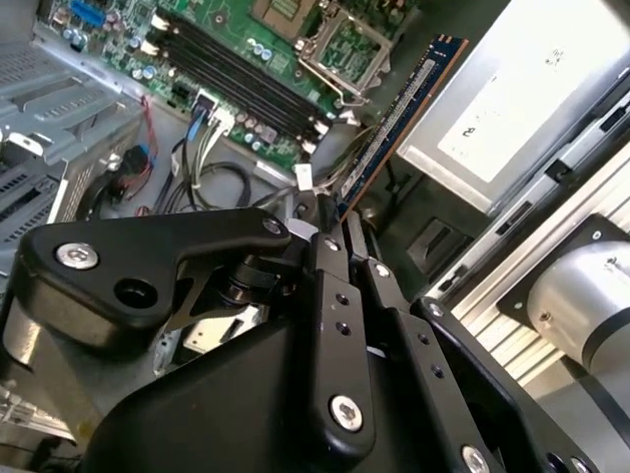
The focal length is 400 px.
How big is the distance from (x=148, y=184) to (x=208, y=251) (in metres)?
0.333

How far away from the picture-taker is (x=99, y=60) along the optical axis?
1.075 feet

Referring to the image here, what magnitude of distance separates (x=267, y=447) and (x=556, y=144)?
24.1 cm

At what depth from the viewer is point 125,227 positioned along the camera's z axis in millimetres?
79

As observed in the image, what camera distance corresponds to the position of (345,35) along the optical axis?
323 mm

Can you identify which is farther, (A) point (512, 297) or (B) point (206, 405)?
(A) point (512, 297)

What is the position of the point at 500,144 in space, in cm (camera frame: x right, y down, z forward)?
(10.8, -5.3, 22.8)

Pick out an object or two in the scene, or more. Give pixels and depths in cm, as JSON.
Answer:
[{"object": "ram", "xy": [397, 124], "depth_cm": 13.7}]

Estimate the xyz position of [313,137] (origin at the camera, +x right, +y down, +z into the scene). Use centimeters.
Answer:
(-0.1, -8.8, 35.1)

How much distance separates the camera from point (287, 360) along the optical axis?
77mm

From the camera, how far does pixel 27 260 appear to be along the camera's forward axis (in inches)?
2.44

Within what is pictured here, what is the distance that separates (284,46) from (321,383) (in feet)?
1.048

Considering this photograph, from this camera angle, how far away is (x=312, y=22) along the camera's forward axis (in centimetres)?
31.7

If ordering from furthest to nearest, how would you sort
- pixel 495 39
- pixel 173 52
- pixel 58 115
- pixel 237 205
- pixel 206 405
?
pixel 237 205
pixel 173 52
pixel 58 115
pixel 495 39
pixel 206 405

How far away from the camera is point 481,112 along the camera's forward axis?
21.8cm

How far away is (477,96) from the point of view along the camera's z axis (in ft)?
0.701

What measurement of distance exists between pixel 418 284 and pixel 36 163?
37.2 centimetres

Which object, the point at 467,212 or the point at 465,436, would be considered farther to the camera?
the point at 467,212
